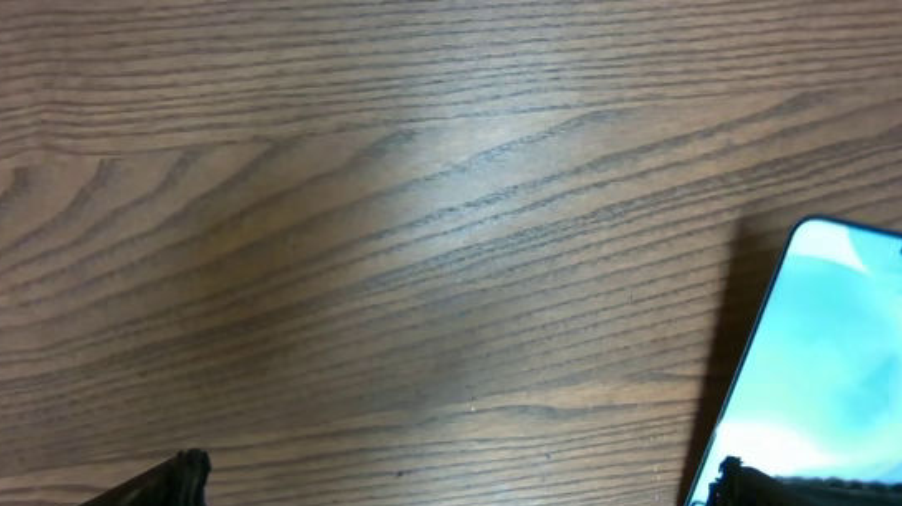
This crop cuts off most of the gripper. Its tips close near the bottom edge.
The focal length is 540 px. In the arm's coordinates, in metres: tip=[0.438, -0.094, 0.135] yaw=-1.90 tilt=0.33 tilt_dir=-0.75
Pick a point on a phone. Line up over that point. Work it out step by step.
Phone: at (859, 386)
Where the gripper would land: (418, 328)
Offset right in the image ≈ 0.176 m
Offset up in the image ≈ -0.018 m
Image right, in the arm's axes = (cos(yaw), sin(yaw)) = (cos(-1.90), sin(-1.90)) = (-0.323, -0.946)
Image up, in the arm's axes = (-sin(yaw), cos(yaw)) = (0.946, -0.323)
Move = offset right × image right + offset up × image up = 0.176 × (-0.323, -0.946) + (-0.018) × (0.946, -0.323) = (-0.074, -0.161) m
Target = tip + move = (0.438, -0.094) + (-0.074, -0.161) = (0.364, -0.255) m
Distance to move = √((-0.074)² + (-0.161)²) = 0.177 m
Lined up before the move (within 0.02 m)? 0.177 ≥ 0.02, so no
